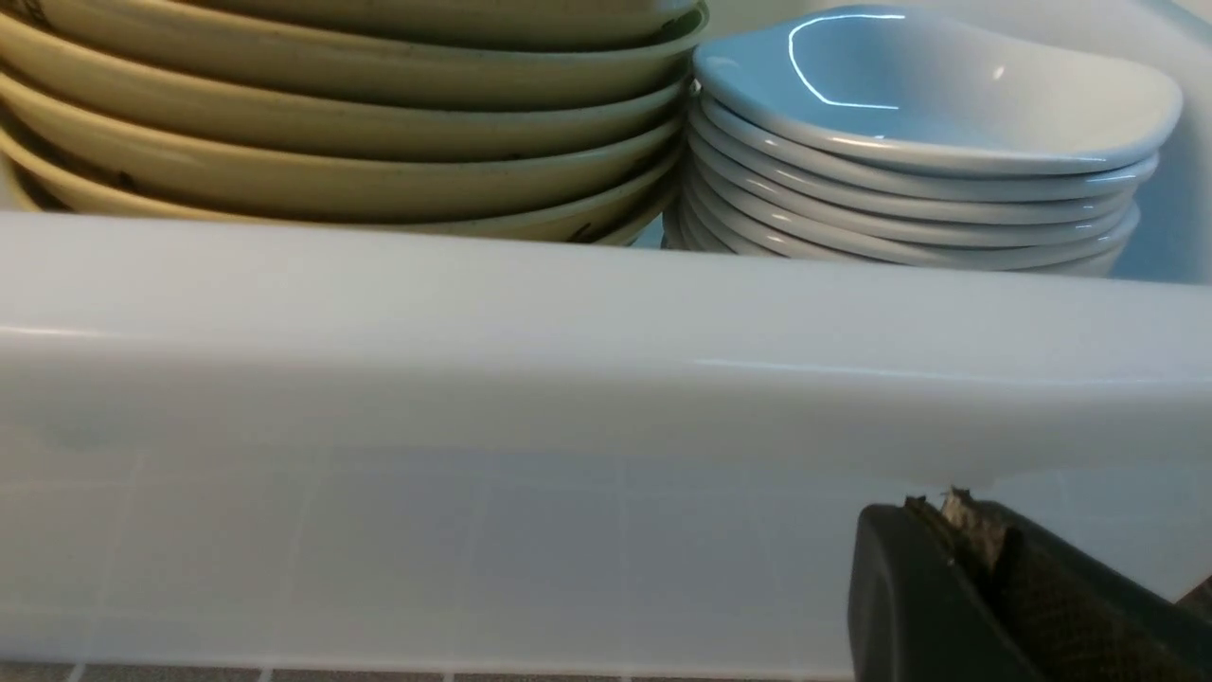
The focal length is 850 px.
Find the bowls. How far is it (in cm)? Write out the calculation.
Position in the image: (330, 151)
Edges: (18, 72), (637, 131)
Size in the image = √((637 − 18)² + (131 − 72)²) = 622 px
Physical size ≈ 14.9 cm
Depth = focal length × physical size / size in the image = 850 × 14.9 / 622 = 20.4 cm
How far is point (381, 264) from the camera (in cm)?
12.9
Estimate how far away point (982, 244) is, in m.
0.209
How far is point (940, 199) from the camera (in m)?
0.206
